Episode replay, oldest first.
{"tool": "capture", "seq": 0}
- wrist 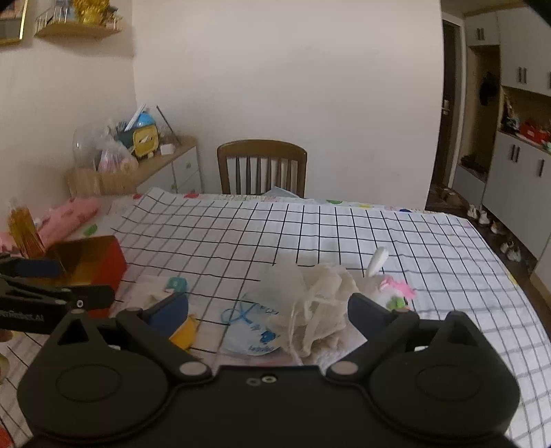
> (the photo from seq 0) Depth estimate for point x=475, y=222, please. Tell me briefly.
1974 mm.
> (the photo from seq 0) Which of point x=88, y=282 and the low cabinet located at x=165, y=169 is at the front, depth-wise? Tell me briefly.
The nearer one is point x=88, y=282.
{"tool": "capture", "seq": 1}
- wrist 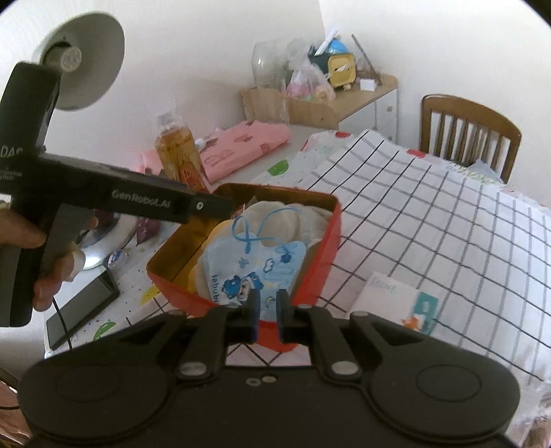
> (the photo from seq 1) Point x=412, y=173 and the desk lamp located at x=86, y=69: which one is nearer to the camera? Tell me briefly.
The desk lamp located at x=86, y=69 is nearer the lens.
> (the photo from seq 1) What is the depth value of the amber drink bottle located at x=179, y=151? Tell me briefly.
The camera is 375 mm from the amber drink bottle located at x=179, y=151.
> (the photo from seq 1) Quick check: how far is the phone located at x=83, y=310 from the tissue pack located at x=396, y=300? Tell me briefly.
About 438 mm.
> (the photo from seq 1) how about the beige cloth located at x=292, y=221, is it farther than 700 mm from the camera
No.
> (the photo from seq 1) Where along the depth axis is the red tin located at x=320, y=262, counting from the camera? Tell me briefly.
Looks like 258 mm.
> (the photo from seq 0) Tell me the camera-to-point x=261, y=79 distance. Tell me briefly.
1067 mm or so.
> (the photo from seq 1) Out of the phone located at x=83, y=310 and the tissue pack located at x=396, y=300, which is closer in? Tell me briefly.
I'd say the tissue pack.
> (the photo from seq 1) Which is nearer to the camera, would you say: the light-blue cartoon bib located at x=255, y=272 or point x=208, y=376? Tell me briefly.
Point x=208, y=376.
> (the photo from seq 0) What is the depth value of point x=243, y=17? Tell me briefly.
The camera is 889 mm from point x=243, y=17.
